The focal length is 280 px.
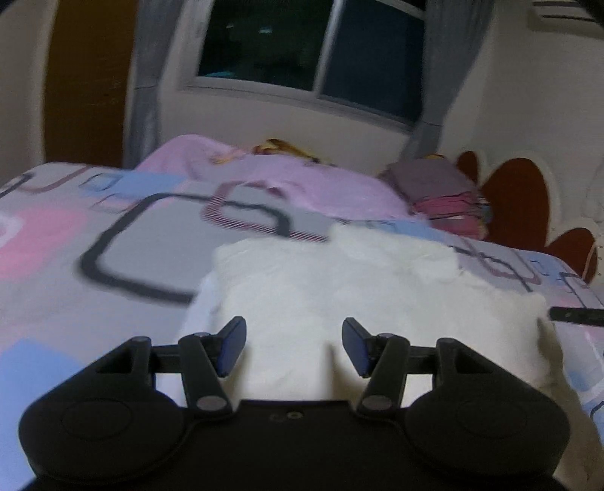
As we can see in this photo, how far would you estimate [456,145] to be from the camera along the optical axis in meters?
1.762

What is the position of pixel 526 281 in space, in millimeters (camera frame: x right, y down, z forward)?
(559, 60, 520)

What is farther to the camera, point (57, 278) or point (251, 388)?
point (57, 278)

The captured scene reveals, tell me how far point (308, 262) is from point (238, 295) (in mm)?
99

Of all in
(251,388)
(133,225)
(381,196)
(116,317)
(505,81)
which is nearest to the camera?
(251,388)

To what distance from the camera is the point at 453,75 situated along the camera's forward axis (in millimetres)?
1441

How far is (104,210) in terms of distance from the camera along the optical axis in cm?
36.6

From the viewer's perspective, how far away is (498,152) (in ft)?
4.569

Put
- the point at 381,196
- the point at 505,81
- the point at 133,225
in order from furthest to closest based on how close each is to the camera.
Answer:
1. the point at 505,81
2. the point at 381,196
3. the point at 133,225

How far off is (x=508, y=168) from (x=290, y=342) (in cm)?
176.3

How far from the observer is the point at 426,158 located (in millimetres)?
1699

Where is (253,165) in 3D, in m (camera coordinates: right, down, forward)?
(-0.132, -0.271, 0.783)

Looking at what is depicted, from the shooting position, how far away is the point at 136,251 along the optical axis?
12.42 inches

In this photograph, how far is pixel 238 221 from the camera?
0.431 meters

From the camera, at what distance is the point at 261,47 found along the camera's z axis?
1420mm

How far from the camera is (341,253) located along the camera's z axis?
14.52 inches

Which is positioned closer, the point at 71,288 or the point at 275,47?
the point at 71,288

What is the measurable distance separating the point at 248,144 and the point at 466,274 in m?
1.640

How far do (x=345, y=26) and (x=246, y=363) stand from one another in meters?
2.008

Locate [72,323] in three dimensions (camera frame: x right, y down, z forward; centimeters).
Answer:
(-22.4, 6.5, 20.4)

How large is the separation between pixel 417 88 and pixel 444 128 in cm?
35.5

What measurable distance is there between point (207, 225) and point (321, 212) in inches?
8.76

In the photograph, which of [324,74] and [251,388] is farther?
[324,74]
